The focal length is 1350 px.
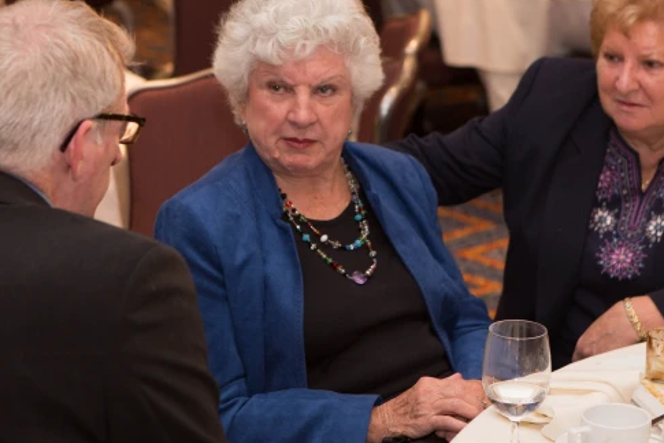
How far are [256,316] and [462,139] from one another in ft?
2.65

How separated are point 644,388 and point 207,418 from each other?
84cm

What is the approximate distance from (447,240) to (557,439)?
11.0 feet

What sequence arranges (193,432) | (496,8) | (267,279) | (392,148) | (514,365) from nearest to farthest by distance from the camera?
(193,432)
(514,365)
(267,279)
(392,148)
(496,8)

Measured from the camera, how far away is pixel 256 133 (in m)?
2.48

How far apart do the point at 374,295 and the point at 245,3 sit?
1.94 feet

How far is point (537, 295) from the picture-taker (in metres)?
2.84

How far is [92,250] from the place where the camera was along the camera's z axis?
1584 millimetres

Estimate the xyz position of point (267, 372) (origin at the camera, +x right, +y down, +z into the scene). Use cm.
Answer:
(-11, 27, 241)

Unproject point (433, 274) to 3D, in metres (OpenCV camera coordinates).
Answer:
(0.19, 0.10, 2.60)

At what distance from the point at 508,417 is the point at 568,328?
2.96ft

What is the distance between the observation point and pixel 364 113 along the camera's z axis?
3.78 metres

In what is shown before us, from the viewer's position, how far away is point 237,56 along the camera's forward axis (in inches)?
97.9

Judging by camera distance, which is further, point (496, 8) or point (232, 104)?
point (496, 8)

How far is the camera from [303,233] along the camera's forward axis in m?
2.49

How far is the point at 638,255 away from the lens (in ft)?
9.01

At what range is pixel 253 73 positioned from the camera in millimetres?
2495

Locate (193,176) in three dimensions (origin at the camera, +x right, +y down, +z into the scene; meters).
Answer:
(-0.34, -0.11, 3.36)

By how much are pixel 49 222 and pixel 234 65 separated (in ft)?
3.05

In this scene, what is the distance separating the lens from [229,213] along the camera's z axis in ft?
7.90

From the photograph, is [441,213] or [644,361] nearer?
[644,361]

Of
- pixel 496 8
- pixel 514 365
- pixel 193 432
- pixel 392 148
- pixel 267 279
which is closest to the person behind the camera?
pixel 193 432

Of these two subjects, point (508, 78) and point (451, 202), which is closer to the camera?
point (451, 202)
